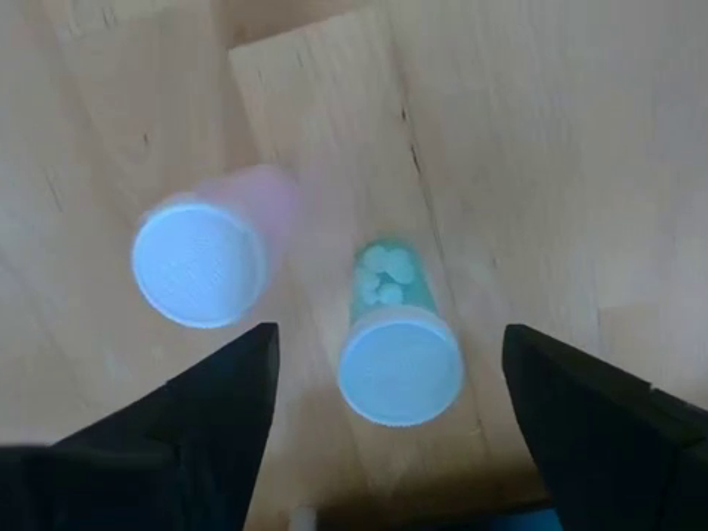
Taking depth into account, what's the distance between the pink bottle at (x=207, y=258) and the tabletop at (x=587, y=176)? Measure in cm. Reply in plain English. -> The distance of the pink bottle at (x=207, y=258) from the tabletop at (x=587, y=176) is about 11.8 cm.
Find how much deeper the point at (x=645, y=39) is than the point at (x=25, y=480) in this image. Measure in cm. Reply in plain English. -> The additional distance from the camera to the point at (x=645, y=39), beyond the point at (x=25, y=480), is 10.0 cm.
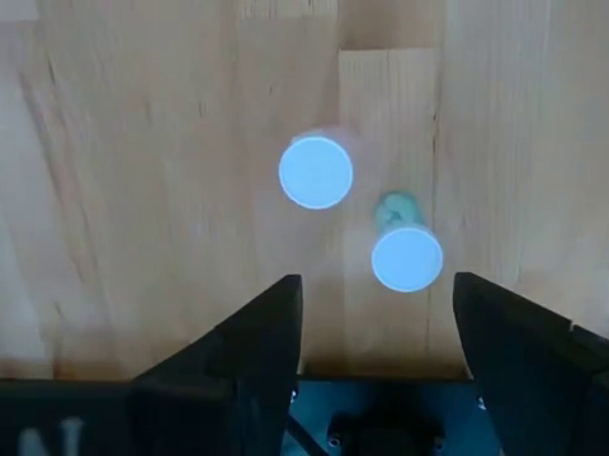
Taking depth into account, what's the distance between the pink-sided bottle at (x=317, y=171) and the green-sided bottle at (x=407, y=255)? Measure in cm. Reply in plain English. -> The distance of the pink-sided bottle at (x=317, y=171) from the green-sided bottle at (x=407, y=255) is about 4.4 cm.
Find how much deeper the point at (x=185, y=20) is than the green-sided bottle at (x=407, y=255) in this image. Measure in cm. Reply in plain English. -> The additional distance from the camera to the point at (x=185, y=20), beyond the green-sided bottle at (x=407, y=255), is 4.8 cm.
